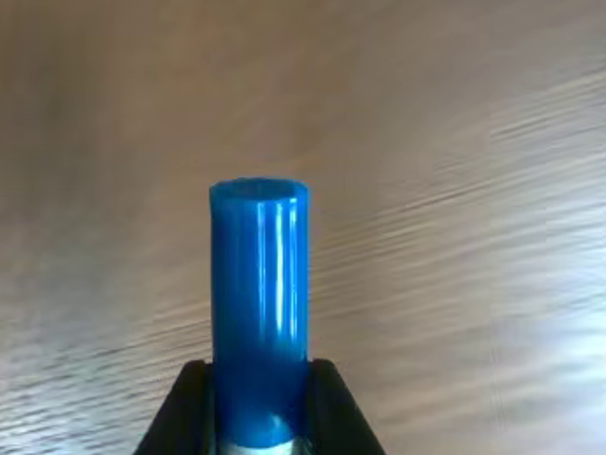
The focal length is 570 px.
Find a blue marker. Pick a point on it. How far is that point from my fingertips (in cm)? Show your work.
Where the fingertips would meet: pixel (260, 389), depth ~ 9.5 cm
Blue marker: pixel (259, 204), depth ~ 7.8 cm
Forward = object depth - fingertip depth = 7.8 - 9.5 = -1.7 cm
Right of the fingertips ~ 0.0 cm
Down from the fingertips ~ -3.1 cm
Straight-line distance = sqrt(forward**2 + right**2 + down**2) = sqrt((-1.7)**2 + 0.0**2 + (-3.1)**2) = 3.5 cm
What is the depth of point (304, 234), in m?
0.082
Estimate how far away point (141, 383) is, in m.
0.138
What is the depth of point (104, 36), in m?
0.116
